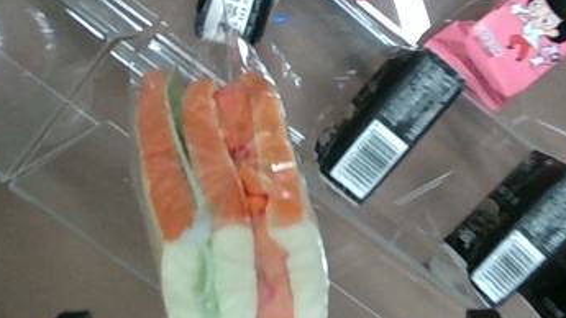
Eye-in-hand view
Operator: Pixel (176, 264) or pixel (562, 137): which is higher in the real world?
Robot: pixel (176, 264)
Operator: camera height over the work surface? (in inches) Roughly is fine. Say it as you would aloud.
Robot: sixteen inches
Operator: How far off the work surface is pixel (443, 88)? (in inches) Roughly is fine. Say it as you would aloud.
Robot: six inches
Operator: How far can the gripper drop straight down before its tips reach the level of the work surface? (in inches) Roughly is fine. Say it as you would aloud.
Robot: eleven inches
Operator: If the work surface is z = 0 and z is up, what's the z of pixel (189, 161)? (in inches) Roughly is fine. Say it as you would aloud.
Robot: nine inches
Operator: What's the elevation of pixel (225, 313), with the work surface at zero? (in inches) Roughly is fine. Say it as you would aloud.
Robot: nine inches
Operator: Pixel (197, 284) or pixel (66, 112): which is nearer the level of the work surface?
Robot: pixel (66, 112)
